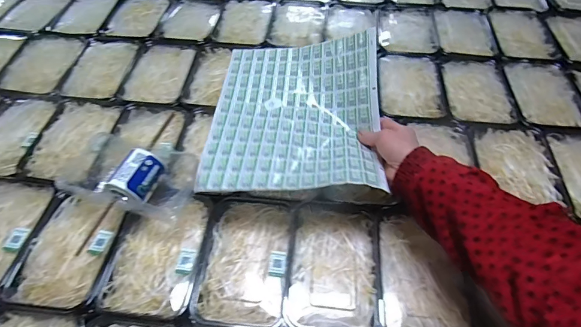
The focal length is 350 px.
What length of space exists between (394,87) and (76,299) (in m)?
0.630

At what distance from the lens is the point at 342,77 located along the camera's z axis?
56.0 centimetres

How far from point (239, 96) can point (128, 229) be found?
0.266 m

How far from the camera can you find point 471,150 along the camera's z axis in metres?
0.602

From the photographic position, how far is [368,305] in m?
0.451

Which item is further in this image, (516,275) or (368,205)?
(368,205)

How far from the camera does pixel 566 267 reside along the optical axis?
0.299 m

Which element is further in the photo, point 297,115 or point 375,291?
point 297,115

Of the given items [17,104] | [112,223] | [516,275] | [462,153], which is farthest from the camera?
[17,104]

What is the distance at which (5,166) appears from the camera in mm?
601

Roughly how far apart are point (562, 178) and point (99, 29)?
0.979m

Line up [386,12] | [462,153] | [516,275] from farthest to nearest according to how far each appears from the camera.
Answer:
[386,12] → [462,153] → [516,275]

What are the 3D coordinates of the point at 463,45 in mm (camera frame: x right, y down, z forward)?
(379, -259, 772)

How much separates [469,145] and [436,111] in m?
0.094

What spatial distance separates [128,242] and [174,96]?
0.308 metres

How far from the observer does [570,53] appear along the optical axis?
0.768 m

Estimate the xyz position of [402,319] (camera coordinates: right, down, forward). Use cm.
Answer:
(14.1, 19.6, 44.2)

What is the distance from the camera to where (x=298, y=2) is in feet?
2.853

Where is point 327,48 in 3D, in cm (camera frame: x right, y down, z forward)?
(6.2, -19.1, 58.4)

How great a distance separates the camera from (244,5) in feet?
2.833

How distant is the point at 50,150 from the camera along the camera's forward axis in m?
0.608

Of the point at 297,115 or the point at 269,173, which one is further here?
the point at 297,115

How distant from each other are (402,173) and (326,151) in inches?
4.47
